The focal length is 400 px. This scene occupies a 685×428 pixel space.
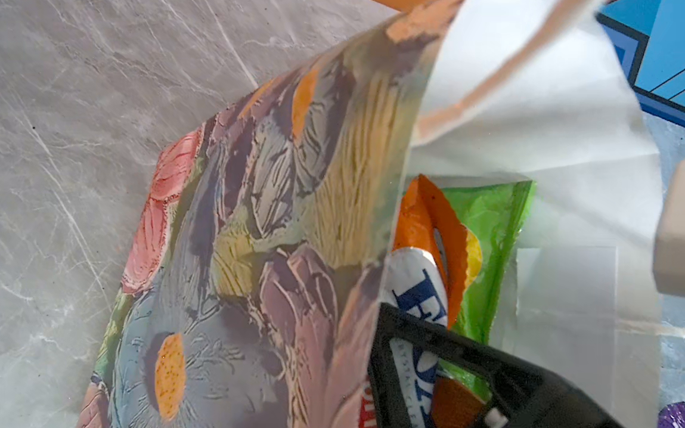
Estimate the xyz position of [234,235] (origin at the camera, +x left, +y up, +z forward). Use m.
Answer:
(0.039, -0.008, 0.141)

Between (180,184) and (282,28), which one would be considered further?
(282,28)

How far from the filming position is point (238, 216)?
0.141 meters

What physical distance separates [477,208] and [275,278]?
0.127 m

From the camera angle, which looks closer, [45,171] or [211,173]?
[211,173]

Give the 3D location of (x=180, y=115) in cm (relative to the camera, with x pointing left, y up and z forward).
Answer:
(15.7, 8.7, 38.6)

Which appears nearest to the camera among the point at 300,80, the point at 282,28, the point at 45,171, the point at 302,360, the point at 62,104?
the point at 302,360

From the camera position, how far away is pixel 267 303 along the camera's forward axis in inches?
4.51

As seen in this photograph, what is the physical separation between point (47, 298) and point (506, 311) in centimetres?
32.7

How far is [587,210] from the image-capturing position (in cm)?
18.7

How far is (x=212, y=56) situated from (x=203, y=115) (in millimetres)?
65

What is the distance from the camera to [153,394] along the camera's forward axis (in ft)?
0.534

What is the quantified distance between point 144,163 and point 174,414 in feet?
0.883

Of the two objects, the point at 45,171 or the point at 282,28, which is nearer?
the point at 45,171

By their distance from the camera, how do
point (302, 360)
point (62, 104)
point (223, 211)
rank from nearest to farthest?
point (302, 360)
point (223, 211)
point (62, 104)

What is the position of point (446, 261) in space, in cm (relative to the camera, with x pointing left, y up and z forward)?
(-4.7, -2.1, 18.7)

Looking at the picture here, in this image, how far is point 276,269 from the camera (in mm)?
114

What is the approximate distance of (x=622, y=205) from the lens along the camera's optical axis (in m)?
0.181

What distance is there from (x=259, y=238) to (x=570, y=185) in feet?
0.474

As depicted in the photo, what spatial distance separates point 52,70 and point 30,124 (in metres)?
0.053

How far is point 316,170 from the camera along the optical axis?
4.29 inches

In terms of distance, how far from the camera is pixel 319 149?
0.110 metres

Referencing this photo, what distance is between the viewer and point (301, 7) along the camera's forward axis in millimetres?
481
